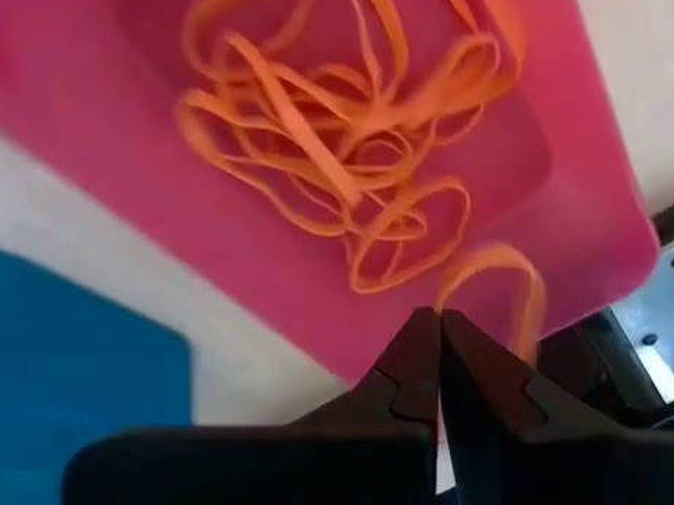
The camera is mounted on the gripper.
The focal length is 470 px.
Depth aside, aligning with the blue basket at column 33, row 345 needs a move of 15 centimeters to the left and 4 centimeters down.
